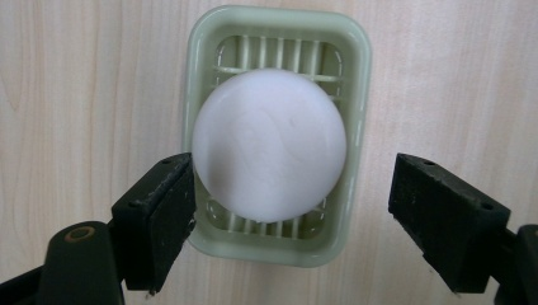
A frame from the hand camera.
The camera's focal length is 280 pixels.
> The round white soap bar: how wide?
approximately 6 centimetres
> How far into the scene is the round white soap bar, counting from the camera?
approximately 11 centimetres
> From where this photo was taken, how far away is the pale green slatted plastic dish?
approximately 14 centimetres
